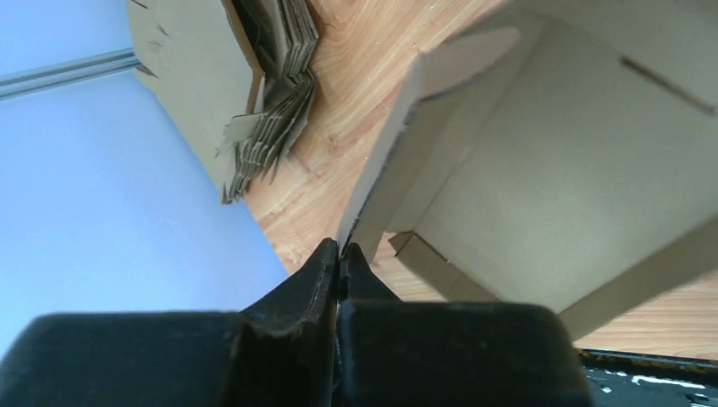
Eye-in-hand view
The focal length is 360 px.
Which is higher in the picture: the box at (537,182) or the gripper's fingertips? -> In the picture, the box at (537,182) appears higher than the gripper's fingertips.
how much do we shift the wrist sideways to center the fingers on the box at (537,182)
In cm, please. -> 13.1 cm to the right, more or less.
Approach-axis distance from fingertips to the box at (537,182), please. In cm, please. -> 8.9 cm ahead.
